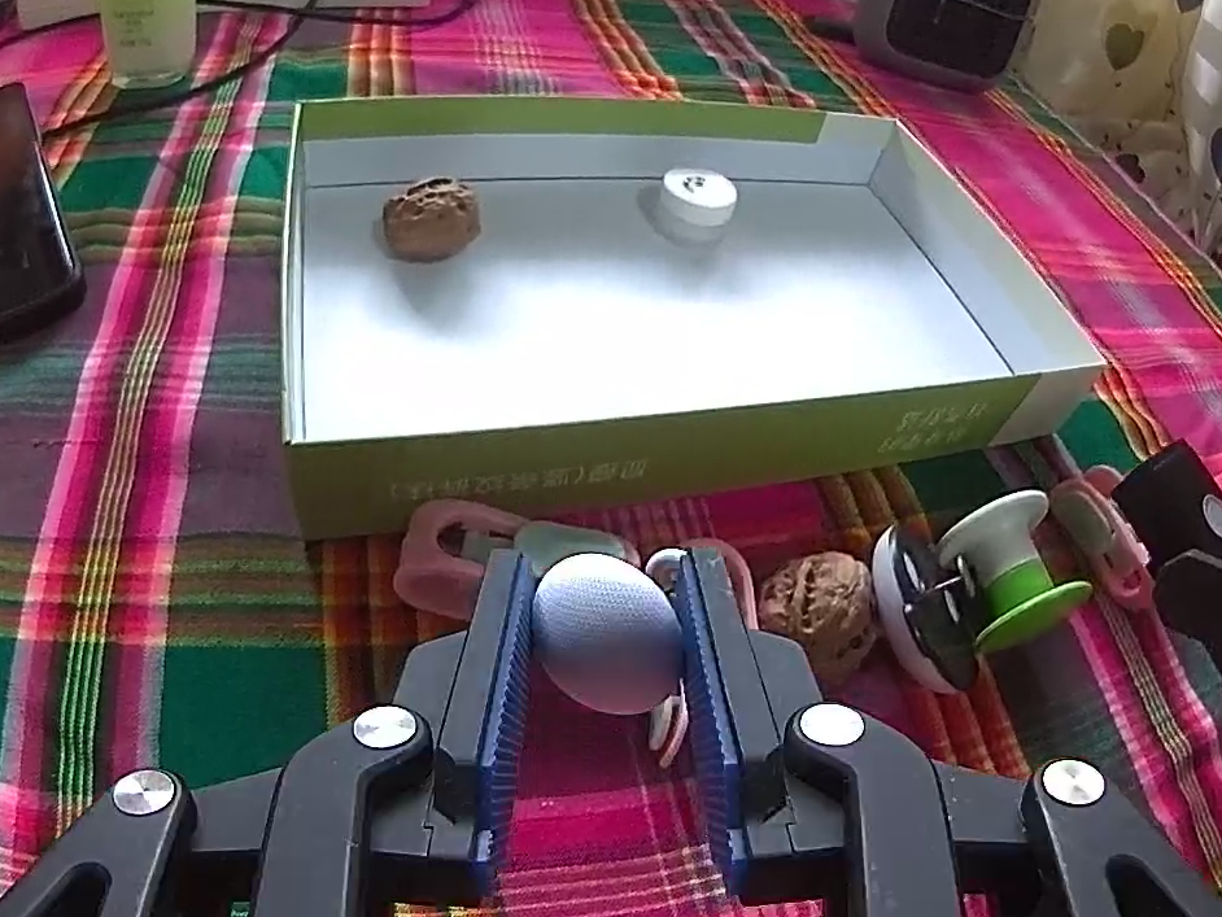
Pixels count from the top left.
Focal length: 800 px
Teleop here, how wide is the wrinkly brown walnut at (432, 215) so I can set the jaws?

2.9 centimeters or so.

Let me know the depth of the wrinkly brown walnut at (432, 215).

The wrinkly brown walnut at (432, 215) sits about 23.0 centimeters away.

